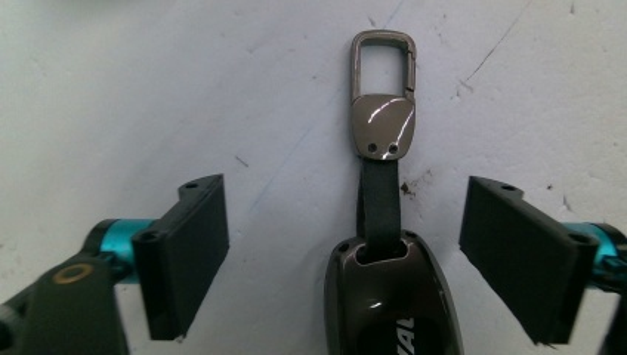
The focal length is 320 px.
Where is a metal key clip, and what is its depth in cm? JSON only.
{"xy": [383, 111], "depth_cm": 10.1}
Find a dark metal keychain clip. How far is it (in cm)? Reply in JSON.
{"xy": [391, 315], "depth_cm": 9.3}
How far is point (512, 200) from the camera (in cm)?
7.3
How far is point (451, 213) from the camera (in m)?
0.112
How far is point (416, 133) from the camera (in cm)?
11.0
